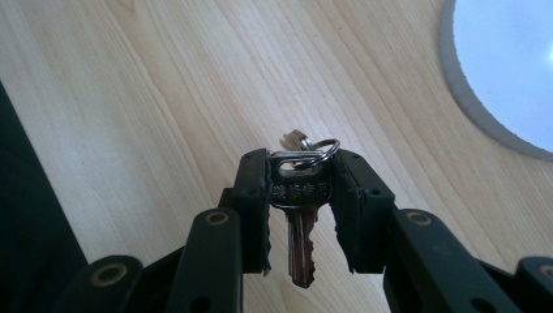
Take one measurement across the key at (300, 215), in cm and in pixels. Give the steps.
Actual size ≈ 4.7 cm
Edge pixels: (300, 151), (300, 286)
Size in pixels = 286 - 151 = 135 px
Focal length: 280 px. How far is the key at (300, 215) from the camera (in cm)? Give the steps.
Depth = focal length · actual size / size in pixels = 280 · 4.7 / 135 = 9.7 cm
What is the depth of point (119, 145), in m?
0.187
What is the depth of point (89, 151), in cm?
18.6
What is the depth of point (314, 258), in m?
0.184
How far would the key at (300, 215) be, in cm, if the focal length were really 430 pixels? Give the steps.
Depth = focal length · actual size / size in pixels = 430 · 4.7 / 135 = 15.0 cm
